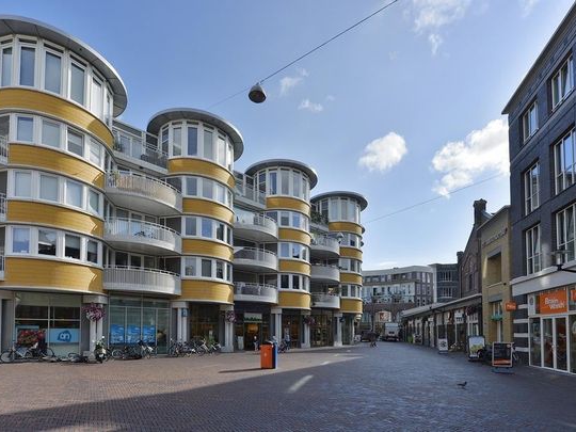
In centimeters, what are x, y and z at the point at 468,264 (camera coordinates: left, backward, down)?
(-1505, -4887, 400)

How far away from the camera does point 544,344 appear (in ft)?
77.5

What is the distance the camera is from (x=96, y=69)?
28.5 metres

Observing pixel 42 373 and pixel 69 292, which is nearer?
pixel 42 373

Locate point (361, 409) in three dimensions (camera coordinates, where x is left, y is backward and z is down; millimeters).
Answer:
(-1504, -12119, 3974)

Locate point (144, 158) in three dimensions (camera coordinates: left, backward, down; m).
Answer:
(8.21, -33.88, -3.30)

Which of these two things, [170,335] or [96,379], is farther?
[170,335]

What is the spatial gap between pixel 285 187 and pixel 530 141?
24.0m

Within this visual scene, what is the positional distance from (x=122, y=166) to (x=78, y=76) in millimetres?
6540

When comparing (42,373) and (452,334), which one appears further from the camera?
(452,334)

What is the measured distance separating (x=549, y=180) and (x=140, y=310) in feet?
70.7

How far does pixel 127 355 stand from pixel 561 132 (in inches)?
841

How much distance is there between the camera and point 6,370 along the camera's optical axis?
19.8 meters

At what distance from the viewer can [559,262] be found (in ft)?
68.9

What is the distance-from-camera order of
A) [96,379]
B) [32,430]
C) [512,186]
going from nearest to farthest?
1. [32,430]
2. [96,379]
3. [512,186]

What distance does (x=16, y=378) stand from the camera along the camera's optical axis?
17.3 meters

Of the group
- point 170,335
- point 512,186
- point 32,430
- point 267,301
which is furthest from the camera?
point 267,301

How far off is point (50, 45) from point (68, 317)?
480 inches

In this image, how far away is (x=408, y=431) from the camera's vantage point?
9752mm

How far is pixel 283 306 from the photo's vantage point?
45167 mm

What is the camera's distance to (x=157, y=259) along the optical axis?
111 feet

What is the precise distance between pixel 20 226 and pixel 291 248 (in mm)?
25175

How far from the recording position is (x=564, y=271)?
2045cm
